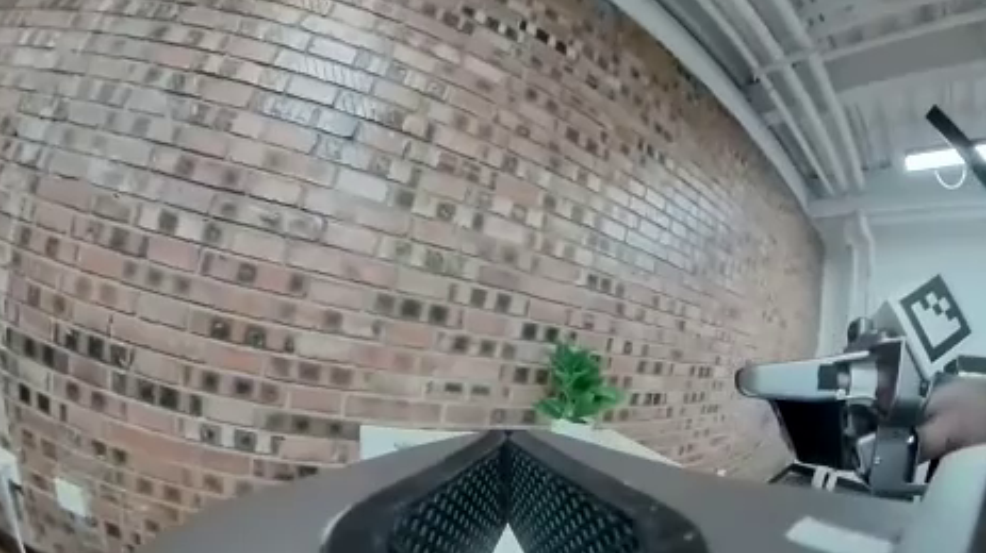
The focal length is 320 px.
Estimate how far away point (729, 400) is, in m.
1.430
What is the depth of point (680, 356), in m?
1.186
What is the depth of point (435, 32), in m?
0.716
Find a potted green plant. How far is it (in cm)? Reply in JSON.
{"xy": [578, 396], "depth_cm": 76.2}
